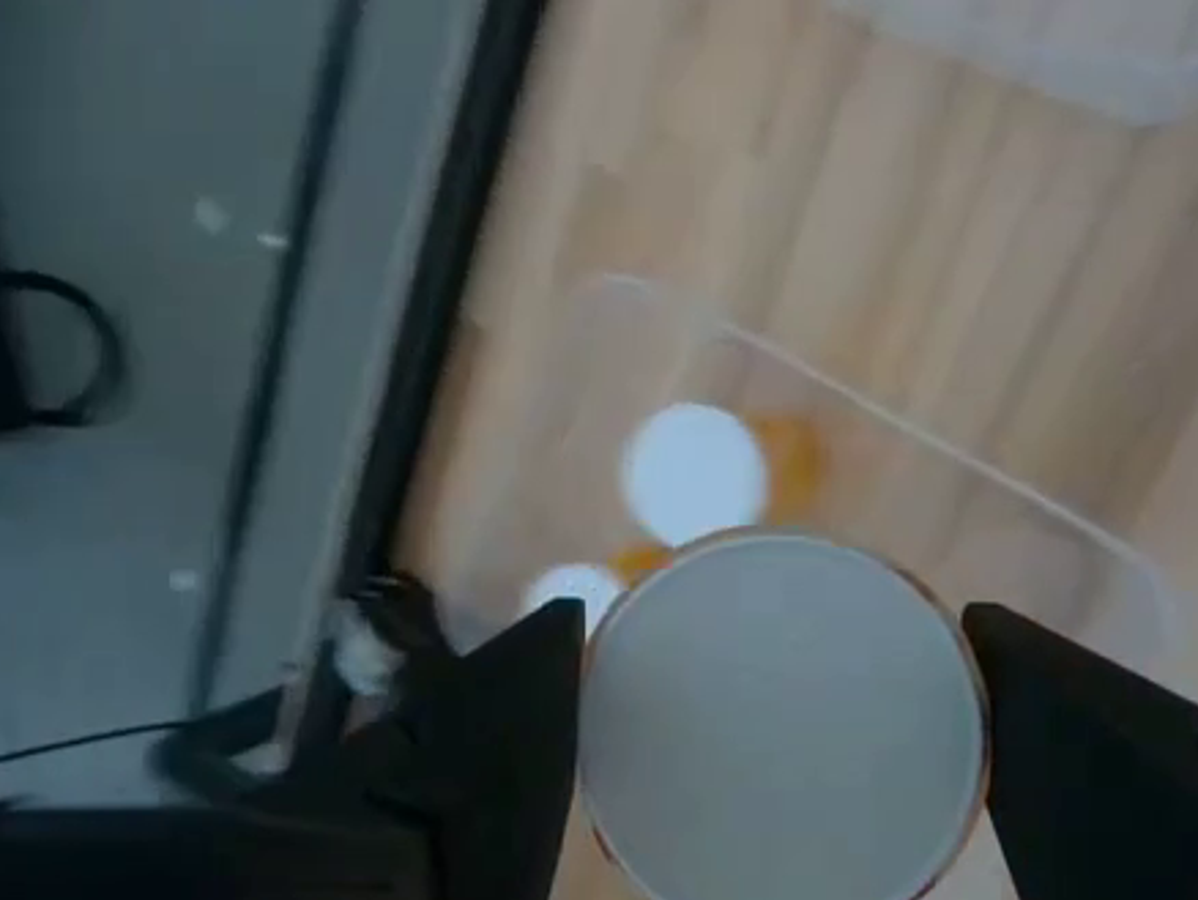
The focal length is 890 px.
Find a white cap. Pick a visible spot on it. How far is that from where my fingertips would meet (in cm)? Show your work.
Where the fingertips would meet: at (783, 656), depth ≈ 11.0 cm
White cap: at (690, 455), depth ≈ 25.9 cm
Ahead = object depth - fingertip depth = 25.9 - 11.0 = 14.9 cm
Right of the fingertips ≈ -1.3 cm
Down from the fingertips ≈ -3.2 cm
Straight-line distance = sqrt(ahead^2 + right^2 + down^2) = sqrt(14.9^2 + (-1.3)^2 + (-3.2)^2) = 15.3 cm
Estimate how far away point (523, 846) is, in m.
0.081
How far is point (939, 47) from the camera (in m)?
0.283
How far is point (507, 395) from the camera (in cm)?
36.3
